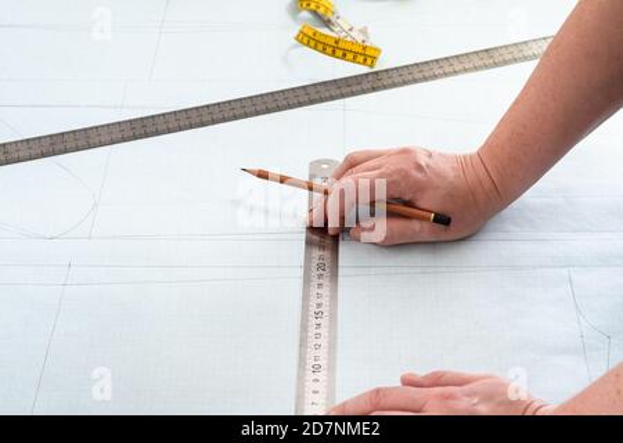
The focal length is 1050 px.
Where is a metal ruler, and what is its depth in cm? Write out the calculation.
Pixel: (319, 312)
Edge pixels: (313, 414), (324, 159)
Apparent size = sqrt((324 - 313)^2 + (414 - 159)^2) = 255 px
Real size: about 21.1 cm
Distance from the camera = focal length * real size / apparent size = 1050 * 21.1 / 255 = 86.9 cm
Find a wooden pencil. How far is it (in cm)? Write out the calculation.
Pixel: (326, 190)
Edge pixels: (242, 168), (450, 220)
Apparent size = sqrt((450 - 242)^2 + (220 - 168)^2) = 214 px
Real size: about 18.3 cm
Distance from the camera = focal length * real size / apparent size = 1050 * 18.3 / 214 = 89.8 cm
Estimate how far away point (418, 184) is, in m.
0.904
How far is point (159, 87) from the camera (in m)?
1.060
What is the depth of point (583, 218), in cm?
93.9
